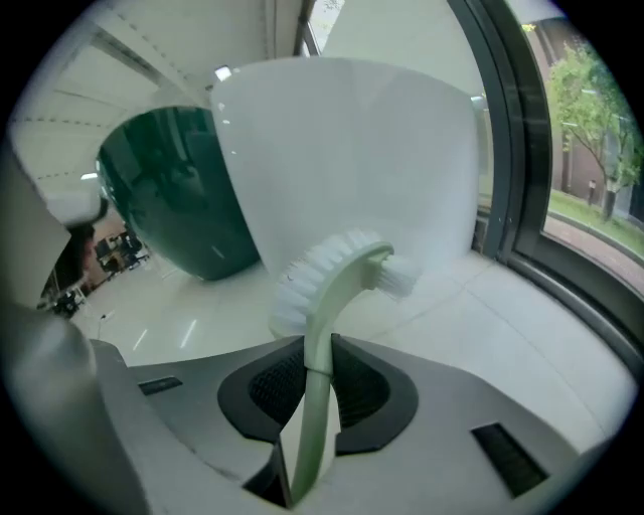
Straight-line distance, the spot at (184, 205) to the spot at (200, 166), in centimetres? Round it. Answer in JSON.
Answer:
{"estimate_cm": 21}
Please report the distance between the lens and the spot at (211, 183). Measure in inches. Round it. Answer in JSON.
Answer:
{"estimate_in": 22}
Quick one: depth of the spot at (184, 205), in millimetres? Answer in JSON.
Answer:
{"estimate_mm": 556}
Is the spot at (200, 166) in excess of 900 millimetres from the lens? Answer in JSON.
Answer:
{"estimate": false}
